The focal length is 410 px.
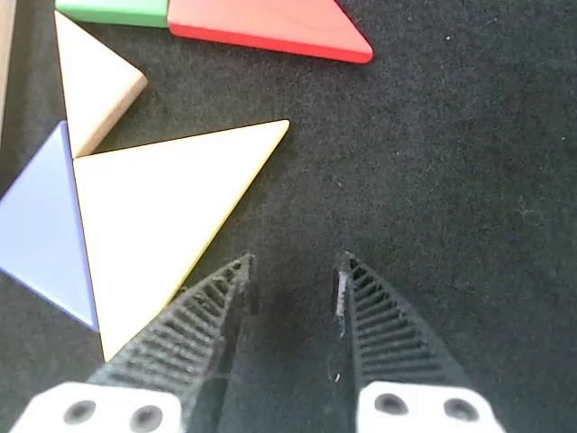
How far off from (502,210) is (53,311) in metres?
0.156

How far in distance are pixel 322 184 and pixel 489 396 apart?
9.3cm

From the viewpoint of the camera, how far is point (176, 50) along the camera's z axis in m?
0.142

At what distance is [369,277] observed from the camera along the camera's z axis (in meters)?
0.115

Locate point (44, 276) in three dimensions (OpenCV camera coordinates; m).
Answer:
(-0.072, 0.020, 0.123)

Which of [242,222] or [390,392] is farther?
[242,222]

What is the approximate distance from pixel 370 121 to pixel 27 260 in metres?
0.119

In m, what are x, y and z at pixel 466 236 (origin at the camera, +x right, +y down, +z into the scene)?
(0.064, 0.009, 0.144)

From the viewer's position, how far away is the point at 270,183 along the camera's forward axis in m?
0.141

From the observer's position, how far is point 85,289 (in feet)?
0.405

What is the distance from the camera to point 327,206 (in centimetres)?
14.2

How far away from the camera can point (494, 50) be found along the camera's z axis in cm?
15.0

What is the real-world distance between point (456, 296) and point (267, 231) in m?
0.070

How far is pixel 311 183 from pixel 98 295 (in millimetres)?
76

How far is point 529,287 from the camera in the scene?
0.474ft

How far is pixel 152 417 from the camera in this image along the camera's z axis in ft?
0.238

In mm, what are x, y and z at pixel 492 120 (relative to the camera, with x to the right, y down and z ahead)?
(75, -32, 147)

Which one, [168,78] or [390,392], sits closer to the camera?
[390,392]

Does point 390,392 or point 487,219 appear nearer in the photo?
point 390,392

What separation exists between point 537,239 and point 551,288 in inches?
0.70

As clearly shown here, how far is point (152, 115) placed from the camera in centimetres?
14.0
